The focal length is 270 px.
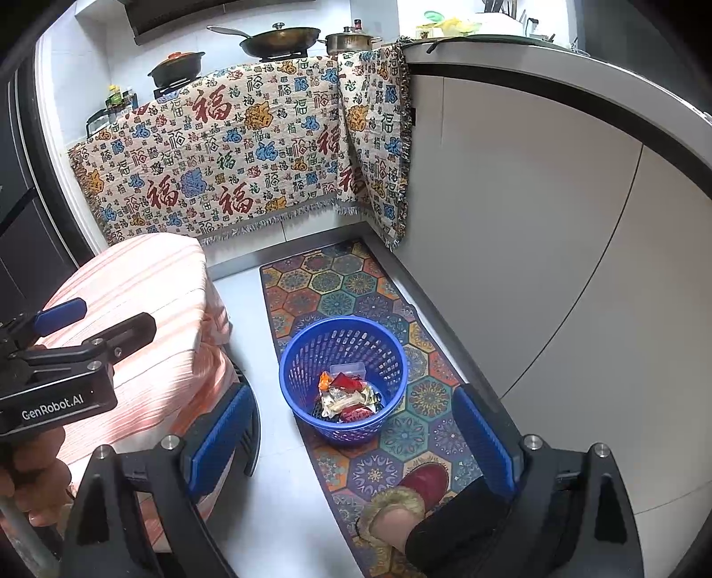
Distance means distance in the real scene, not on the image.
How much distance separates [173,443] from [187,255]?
18.69 inches

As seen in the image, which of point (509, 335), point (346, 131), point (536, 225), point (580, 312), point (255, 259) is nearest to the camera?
point (580, 312)

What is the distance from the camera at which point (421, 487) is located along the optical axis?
1.560 ft

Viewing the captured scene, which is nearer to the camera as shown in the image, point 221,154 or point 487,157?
point 487,157

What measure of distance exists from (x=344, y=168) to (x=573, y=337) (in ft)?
2.765

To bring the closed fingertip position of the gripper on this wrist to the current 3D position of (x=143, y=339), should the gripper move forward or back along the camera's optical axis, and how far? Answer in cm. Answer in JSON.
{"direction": "forward", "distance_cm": 18.8}

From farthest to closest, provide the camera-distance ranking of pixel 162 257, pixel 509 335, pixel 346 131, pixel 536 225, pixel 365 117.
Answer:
pixel 346 131 > pixel 365 117 > pixel 509 335 > pixel 162 257 > pixel 536 225

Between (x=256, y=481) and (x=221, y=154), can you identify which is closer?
(x=256, y=481)

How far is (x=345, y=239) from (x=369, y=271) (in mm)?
240

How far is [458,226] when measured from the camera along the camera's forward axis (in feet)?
2.010

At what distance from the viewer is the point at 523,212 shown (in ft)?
1.374

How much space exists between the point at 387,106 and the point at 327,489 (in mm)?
999

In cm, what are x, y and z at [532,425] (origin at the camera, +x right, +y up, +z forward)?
(40.6, -26.7, 47.9)

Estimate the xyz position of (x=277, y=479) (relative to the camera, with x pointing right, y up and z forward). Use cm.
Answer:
(-18.6, -43.5, 57.4)

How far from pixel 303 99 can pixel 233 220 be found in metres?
0.485

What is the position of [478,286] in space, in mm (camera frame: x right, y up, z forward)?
(299, 46, 606)

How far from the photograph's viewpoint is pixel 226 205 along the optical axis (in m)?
0.831

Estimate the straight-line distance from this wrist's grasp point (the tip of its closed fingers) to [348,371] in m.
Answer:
0.551

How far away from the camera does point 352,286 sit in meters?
1.013

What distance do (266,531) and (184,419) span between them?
42.5 cm

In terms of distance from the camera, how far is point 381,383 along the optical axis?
0.669m

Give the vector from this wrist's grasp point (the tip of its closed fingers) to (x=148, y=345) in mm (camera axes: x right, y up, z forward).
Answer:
(-288, -18, 181)

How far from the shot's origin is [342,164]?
864 mm

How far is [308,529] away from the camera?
1.593 ft

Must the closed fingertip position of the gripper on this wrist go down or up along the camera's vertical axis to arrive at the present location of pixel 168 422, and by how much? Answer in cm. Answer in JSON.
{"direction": "down", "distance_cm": 10.5}

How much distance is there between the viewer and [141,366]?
0.286 metres

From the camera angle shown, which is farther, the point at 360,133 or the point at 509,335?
the point at 360,133
